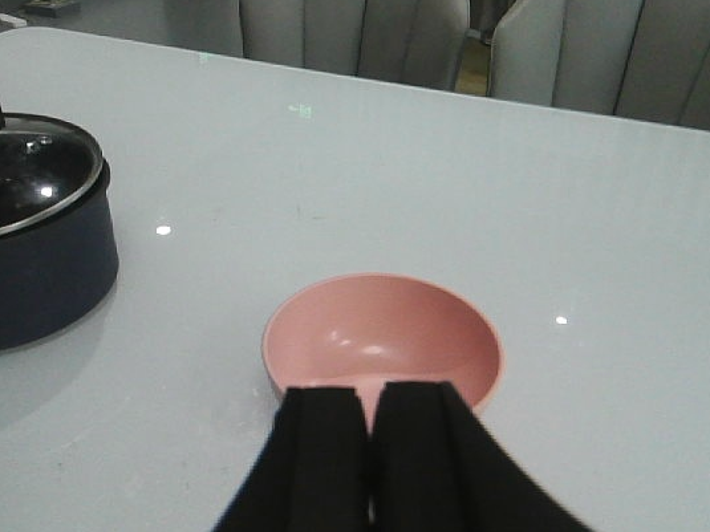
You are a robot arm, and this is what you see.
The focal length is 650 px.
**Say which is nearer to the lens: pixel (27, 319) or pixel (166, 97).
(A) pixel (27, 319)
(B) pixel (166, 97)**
(A)

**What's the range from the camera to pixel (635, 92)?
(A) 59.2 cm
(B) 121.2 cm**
(B)

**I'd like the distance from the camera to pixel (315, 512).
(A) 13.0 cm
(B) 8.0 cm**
(B)

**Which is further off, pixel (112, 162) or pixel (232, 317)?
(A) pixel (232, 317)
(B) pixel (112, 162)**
(B)

